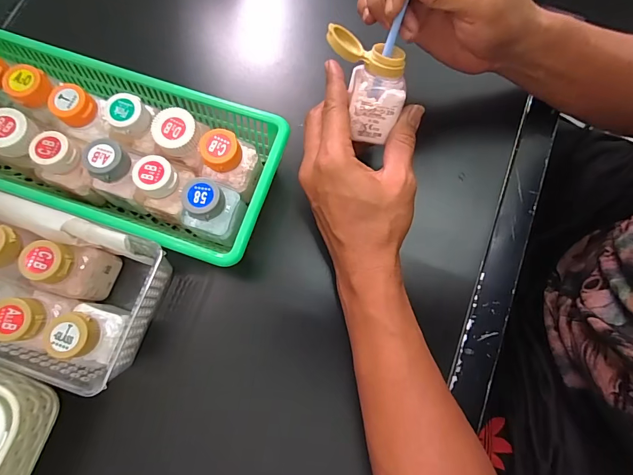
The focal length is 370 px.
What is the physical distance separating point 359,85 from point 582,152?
41.1 cm

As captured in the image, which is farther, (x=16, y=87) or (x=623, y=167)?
(x=623, y=167)

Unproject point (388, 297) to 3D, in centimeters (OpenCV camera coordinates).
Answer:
(5.3, 4.4, 27.3)

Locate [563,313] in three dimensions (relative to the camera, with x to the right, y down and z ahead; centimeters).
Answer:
(29.7, 9.1, 43.9)

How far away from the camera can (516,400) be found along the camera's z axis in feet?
1.381

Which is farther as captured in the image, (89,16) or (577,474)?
(89,16)

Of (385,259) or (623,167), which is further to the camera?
(623,167)

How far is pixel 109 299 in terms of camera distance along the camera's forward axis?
0.328 m

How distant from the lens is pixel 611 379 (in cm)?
29.3

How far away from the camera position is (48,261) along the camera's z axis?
264mm

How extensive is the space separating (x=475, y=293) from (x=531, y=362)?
0.581 feet

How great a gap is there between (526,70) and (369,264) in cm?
22.3

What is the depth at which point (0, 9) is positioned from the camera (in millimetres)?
401

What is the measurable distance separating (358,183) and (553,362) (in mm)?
341

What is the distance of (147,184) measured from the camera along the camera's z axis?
27.6 cm

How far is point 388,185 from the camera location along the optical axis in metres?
0.280

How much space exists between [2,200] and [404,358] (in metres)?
0.312

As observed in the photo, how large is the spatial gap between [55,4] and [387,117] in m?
0.458

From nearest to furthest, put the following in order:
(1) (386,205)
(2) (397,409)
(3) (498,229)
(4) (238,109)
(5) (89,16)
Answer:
(2) (397,409) < (1) (386,205) < (4) (238,109) < (3) (498,229) < (5) (89,16)

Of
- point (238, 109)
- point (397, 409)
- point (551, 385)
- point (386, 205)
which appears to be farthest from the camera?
point (551, 385)

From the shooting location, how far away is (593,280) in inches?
14.77

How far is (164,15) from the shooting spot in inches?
19.97

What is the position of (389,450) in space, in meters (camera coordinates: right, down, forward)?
(0.049, 0.142, 0.246)
